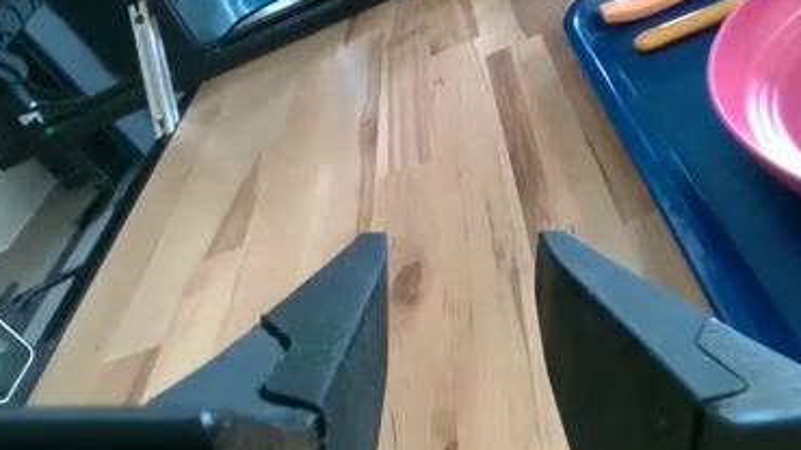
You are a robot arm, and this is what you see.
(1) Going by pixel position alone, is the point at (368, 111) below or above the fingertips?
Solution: Above.
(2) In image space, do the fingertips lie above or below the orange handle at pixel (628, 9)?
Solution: Below.
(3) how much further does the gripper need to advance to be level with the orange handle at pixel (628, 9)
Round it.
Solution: Approximately 37 centimetres.
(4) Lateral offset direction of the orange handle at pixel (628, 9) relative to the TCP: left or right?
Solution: Right.
